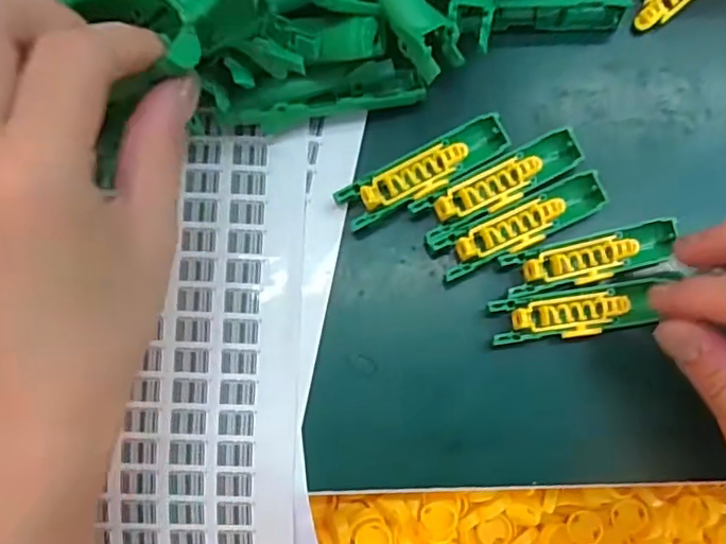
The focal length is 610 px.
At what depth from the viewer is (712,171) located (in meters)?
0.27

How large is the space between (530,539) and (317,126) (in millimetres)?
241

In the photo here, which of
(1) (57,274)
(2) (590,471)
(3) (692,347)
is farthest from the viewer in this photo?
(2) (590,471)

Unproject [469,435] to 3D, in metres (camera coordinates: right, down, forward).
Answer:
(0.046, 0.071, 0.257)

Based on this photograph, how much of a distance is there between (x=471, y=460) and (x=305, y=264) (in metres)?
0.11

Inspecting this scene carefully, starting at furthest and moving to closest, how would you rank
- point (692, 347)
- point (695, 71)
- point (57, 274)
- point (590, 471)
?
point (695, 71) > point (590, 471) > point (692, 347) > point (57, 274)

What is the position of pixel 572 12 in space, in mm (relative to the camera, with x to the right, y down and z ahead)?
(95, -116, 283)

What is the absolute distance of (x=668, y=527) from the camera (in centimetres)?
31.1

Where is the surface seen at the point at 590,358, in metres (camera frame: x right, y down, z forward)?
(0.100, 0.038, 0.258)

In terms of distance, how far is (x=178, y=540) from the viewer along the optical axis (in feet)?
0.86

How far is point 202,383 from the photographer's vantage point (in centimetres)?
26.7

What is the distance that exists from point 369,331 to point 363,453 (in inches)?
2.09

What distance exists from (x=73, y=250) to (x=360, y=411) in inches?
5.15

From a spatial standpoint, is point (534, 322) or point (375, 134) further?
point (375, 134)

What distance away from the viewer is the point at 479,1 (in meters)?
0.26

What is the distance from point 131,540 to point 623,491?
247 millimetres

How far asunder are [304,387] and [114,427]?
7.9 centimetres

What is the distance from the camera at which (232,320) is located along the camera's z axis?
0.27 metres

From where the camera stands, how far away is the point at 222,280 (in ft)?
0.90

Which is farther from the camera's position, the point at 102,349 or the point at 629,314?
the point at 629,314

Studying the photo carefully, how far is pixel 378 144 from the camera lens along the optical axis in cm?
28.4

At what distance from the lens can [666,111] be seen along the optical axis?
27.4cm

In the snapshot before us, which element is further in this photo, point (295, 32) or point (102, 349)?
point (295, 32)
